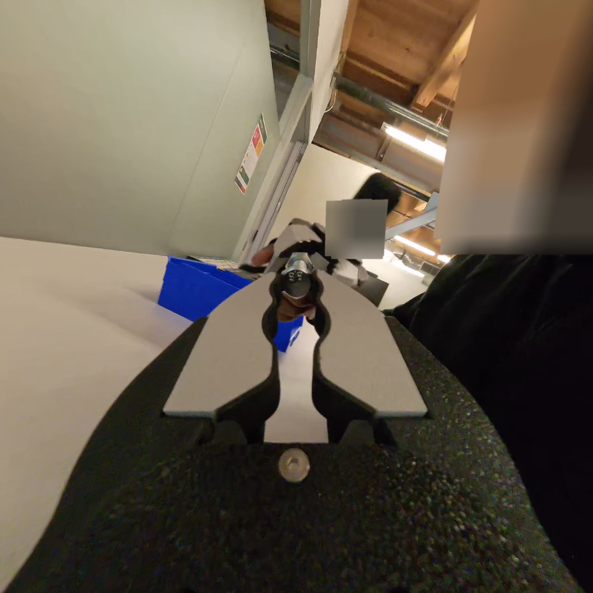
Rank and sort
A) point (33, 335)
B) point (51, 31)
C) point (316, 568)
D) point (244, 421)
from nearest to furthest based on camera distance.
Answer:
point (316, 568) → point (244, 421) → point (33, 335) → point (51, 31)

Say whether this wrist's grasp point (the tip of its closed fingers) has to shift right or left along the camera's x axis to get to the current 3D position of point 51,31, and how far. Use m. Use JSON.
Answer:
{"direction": "left", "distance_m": 0.434}

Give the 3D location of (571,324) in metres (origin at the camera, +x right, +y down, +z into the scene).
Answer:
(0.225, 0.023, 0.204)

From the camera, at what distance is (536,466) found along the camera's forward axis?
7.22 inches

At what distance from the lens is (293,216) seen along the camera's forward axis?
301.4cm

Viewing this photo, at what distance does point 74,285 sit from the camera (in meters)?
0.424

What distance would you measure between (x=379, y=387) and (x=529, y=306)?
27.7 centimetres

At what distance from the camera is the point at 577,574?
14.9 cm

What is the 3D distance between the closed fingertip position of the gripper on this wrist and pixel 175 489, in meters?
0.110

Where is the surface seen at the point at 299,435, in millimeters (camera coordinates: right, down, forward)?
(4, 170, 305)

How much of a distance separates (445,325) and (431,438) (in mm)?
311

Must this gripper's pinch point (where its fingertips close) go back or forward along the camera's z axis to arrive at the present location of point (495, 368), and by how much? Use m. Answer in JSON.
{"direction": "forward", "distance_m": 0.101}

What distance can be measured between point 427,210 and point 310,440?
152.43 inches

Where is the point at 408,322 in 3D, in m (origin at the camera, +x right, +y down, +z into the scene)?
(0.187, 0.043, 0.415)

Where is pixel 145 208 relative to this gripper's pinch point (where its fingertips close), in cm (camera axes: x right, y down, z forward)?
(-52.8, -29.6, 72.5)

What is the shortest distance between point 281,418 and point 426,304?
267mm

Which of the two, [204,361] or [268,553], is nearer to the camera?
[268,553]

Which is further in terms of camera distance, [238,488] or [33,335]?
[33,335]

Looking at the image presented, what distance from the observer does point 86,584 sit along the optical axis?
36 millimetres

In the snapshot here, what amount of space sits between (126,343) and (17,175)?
463 millimetres

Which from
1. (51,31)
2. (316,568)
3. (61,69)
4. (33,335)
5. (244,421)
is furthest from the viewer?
(61,69)

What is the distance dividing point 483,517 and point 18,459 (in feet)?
0.789

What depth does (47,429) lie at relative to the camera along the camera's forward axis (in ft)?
0.588

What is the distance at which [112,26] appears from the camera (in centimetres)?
53.0

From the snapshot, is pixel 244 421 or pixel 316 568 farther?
pixel 244 421

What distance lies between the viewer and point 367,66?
292.4 cm

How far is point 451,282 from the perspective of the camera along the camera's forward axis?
0.362 meters
